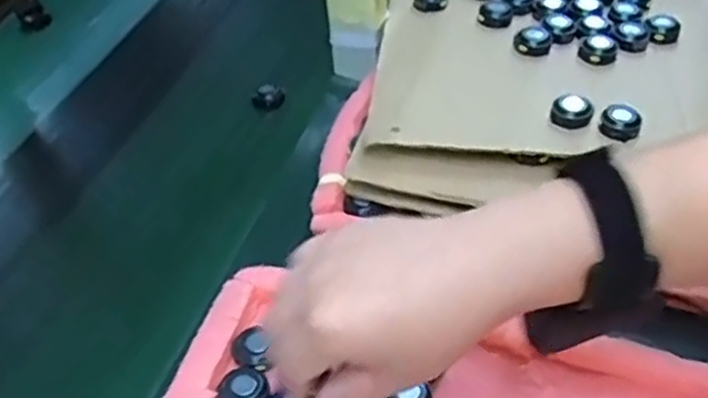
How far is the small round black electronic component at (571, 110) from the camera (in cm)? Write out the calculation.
Edge pixels: (550, 112), (593, 112)
True span ≈ 3.2 cm
Span in the image = 593 − 550 = 43 px
Focal length ≈ 730 px
Depth = focal length × true span ÷ span in the image = 730 × 3.2 ÷ 43 = 54.3 cm
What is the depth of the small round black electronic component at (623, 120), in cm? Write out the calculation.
Edge pixels: (599, 123), (642, 123)
True span ≈ 3.1 cm
Span in the image = 642 − 599 = 43 px
Depth = focal length × true span ÷ span in the image = 730 × 3.1 ÷ 43 = 52.6 cm
